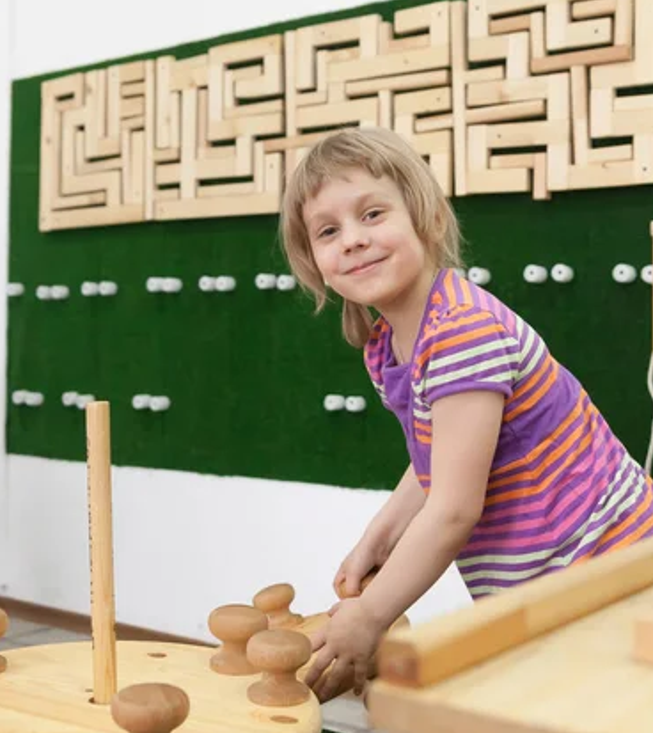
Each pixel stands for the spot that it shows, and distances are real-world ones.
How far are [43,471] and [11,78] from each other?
1.14 meters

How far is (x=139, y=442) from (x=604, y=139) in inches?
56.9

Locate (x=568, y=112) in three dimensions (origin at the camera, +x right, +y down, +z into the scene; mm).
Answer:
(479, -501, 2253)

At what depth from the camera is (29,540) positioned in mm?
3227

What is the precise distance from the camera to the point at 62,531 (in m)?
3.13

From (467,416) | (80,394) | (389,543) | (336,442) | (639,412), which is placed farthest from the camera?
(80,394)

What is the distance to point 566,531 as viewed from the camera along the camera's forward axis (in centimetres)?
117

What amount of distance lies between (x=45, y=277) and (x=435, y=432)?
7.79 feet

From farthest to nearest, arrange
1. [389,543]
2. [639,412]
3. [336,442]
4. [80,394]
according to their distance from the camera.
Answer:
[80,394] → [336,442] → [639,412] → [389,543]

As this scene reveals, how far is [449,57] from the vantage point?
2420 mm

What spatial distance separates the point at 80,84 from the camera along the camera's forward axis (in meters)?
3.11

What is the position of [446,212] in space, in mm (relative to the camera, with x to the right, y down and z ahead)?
(139, -178, 1315)

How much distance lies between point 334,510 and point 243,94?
1028mm

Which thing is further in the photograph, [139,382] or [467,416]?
[139,382]

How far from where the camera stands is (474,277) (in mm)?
2367

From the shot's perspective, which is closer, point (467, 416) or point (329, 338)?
point (467, 416)

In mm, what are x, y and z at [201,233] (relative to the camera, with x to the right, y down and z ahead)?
(-315, -334, 2865)

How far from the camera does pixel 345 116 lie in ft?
8.47

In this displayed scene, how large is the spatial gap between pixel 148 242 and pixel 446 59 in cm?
96

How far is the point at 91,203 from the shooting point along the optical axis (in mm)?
3082

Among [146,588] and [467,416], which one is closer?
[467,416]

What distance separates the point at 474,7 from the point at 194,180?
845mm

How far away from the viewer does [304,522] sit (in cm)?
267
